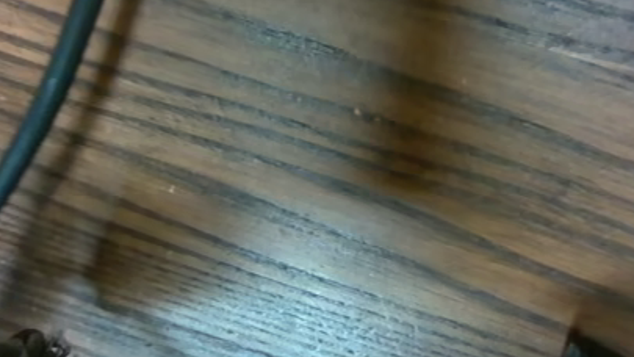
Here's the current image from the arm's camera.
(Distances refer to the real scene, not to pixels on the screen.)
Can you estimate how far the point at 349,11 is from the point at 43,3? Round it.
Roughly 5 centimetres in a straight line.
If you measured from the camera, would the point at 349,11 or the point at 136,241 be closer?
Going with the point at 349,11.
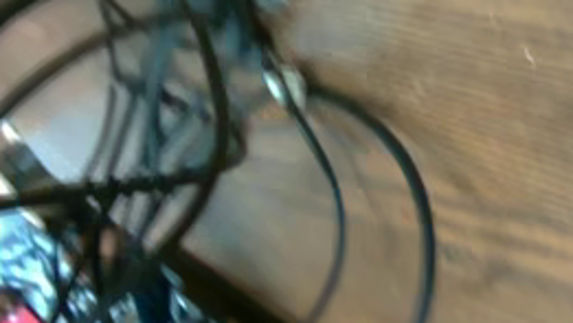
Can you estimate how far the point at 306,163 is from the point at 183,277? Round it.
Roughly 30 centimetres in a straight line.
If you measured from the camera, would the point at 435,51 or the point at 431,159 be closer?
Going with the point at 435,51.
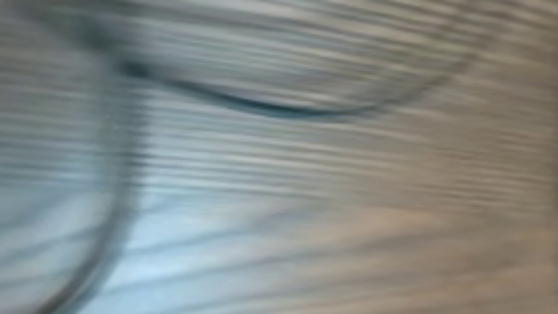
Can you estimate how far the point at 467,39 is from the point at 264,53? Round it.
Roughly 7 centimetres in a straight line.
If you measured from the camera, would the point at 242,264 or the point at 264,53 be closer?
Going with the point at 264,53.
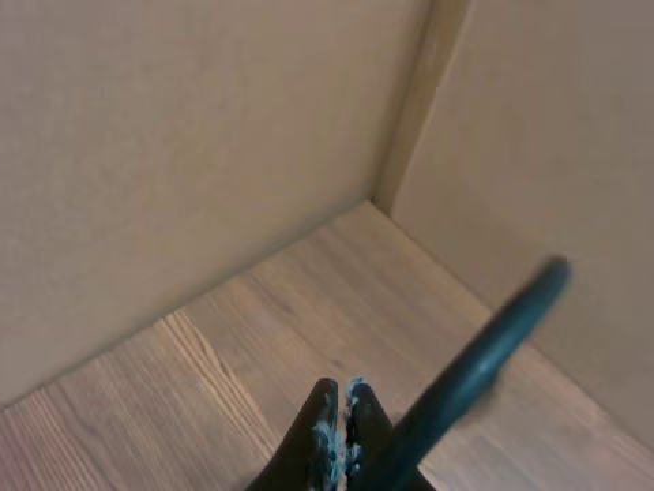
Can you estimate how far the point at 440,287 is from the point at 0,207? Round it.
Roughly 58 centimetres in a straight line.
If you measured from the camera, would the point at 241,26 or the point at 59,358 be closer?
Going with the point at 241,26.
